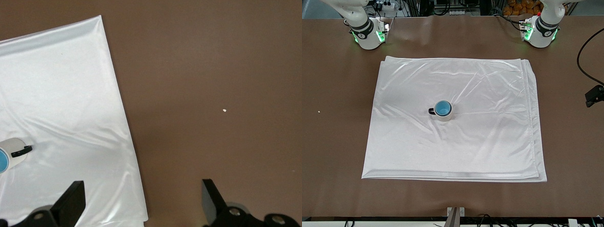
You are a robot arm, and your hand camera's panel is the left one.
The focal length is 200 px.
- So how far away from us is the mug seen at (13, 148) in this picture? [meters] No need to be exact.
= 0.62
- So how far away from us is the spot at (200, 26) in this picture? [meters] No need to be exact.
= 0.57
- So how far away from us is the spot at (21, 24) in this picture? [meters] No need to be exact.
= 0.61
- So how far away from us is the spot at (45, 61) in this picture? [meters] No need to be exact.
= 0.62
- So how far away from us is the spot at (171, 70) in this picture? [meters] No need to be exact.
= 0.60
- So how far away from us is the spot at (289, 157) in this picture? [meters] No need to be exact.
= 0.61
